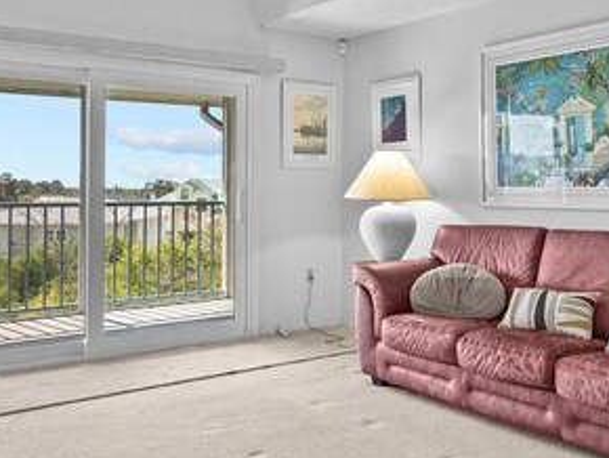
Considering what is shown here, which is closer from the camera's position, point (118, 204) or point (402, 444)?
point (402, 444)

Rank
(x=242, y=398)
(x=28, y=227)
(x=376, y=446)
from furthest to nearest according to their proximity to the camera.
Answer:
1. (x=28, y=227)
2. (x=242, y=398)
3. (x=376, y=446)

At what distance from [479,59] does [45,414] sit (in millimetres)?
3145

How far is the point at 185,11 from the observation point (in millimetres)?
4723

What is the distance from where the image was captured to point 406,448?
9.85 feet

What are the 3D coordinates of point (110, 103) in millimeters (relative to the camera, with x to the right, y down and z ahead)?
(-1225, -791, 4539)

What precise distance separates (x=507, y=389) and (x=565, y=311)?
49 centimetres

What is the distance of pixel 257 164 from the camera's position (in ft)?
16.7

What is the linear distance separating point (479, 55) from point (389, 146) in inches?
37.9

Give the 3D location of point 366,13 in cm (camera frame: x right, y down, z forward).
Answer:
(39, -139, 463)

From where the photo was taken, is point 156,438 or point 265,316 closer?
point 156,438

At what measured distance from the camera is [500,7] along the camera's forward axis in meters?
4.31

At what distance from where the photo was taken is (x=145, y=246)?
509cm

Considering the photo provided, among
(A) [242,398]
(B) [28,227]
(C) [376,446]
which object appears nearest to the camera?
(C) [376,446]

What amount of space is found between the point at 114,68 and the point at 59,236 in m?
1.13

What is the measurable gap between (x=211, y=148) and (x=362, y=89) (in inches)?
48.0

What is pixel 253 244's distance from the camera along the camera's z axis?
16.7ft

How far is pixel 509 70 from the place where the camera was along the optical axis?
4.28m

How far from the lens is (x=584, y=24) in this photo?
3.85 meters

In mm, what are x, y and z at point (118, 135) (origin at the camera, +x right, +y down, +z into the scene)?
(-1186, -600, 4604)

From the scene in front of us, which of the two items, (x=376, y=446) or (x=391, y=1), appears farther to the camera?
(x=391, y=1)

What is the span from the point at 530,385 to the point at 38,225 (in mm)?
3097

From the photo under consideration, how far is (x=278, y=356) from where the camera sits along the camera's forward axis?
4.57 m
